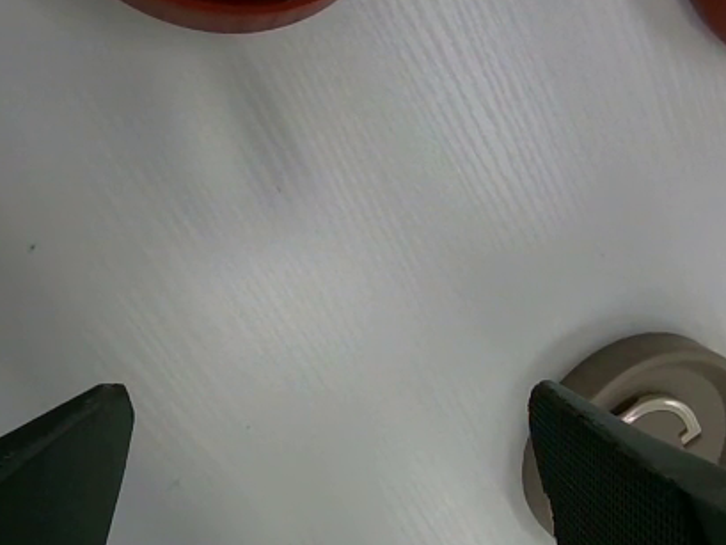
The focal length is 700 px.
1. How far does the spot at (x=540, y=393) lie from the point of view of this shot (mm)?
The spot at (x=540, y=393) sits about 146 mm away.
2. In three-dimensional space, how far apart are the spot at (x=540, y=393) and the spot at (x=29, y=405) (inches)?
About 7.2 in, straight-line.
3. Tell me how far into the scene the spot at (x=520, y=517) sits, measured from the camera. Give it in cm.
33.0 cm, roughly.
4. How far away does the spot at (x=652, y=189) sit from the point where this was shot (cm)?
Depth: 29.9 cm.
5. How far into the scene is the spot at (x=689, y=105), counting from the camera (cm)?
Its depth is about 29.3 cm.
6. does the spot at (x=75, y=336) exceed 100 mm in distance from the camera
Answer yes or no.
Yes.
